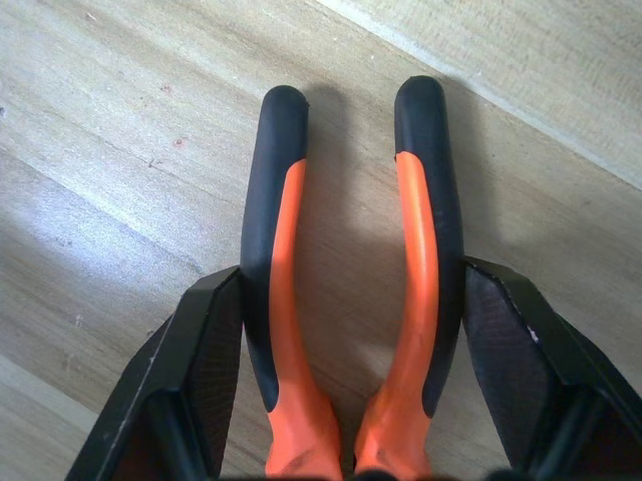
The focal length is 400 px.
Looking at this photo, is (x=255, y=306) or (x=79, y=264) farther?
(x=79, y=264)

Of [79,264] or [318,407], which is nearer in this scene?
[318,407]

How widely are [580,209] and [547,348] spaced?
0.060m

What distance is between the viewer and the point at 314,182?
11.0cm

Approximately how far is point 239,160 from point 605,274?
0.348 feet

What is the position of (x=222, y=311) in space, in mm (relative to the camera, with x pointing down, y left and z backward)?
(14, 19, -80)

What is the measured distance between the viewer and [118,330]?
11.7cm

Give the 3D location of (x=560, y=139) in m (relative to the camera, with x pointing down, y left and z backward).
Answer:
(-0.027, -0.066, -0.106)

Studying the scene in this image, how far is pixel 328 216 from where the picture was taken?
0.360 ft

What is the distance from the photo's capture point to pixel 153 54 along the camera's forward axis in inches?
4.34

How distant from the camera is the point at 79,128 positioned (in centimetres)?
11.3

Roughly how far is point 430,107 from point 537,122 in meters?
0.034

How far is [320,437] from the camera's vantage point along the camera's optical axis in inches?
3.68

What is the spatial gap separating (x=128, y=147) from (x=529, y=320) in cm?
10.9

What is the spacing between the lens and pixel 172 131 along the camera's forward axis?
11.2cm

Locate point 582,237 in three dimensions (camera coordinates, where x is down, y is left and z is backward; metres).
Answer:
(-0.001, -0.073, -0.107)

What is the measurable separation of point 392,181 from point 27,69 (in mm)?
110

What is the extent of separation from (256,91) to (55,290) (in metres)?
0.084

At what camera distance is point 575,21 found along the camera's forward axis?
0.337 feet

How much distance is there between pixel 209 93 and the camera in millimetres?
110
